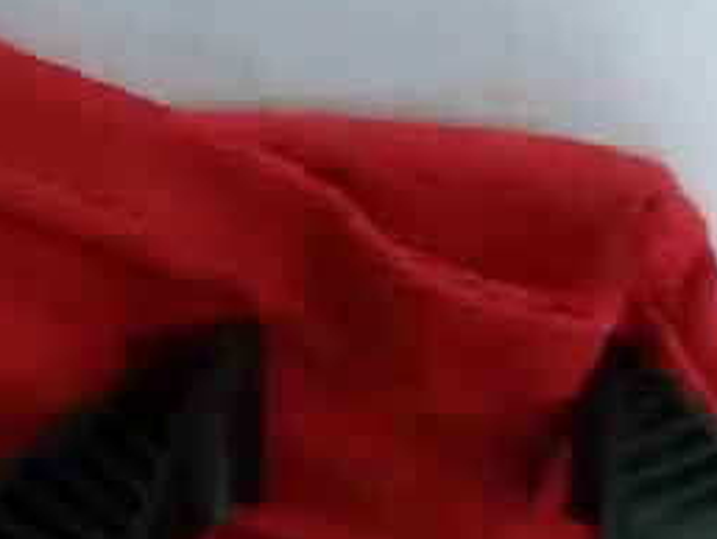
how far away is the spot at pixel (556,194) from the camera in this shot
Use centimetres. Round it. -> 12
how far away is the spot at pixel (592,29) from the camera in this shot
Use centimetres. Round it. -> 12
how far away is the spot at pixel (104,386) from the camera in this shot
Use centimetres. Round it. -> 13
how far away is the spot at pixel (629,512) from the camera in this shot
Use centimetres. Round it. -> 10
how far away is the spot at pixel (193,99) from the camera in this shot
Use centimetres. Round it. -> 12
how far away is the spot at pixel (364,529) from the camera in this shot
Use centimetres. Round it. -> 13
